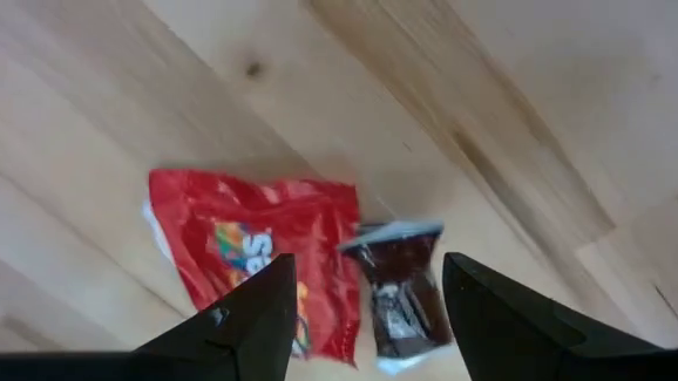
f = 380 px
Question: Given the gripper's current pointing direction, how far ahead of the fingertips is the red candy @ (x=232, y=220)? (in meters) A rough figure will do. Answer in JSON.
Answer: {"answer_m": 0.02}

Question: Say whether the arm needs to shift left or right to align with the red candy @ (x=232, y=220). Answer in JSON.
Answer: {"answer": "left"}

